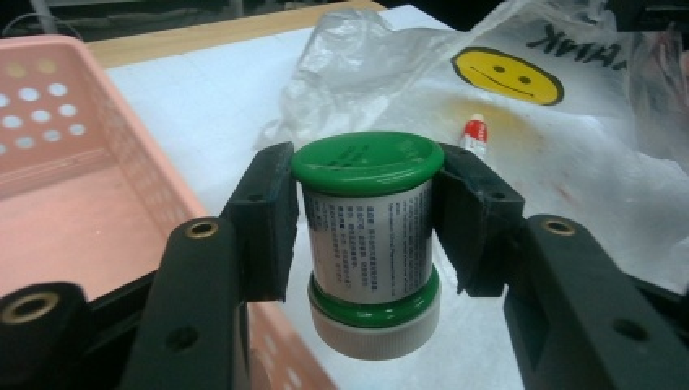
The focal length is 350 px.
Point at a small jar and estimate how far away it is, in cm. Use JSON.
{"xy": [364, 173], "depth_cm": 7.3}
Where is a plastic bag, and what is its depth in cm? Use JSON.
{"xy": [589, 142], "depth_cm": 39.9}
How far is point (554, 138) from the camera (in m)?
0.391
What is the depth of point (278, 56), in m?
0.414
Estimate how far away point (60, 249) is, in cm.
21.1
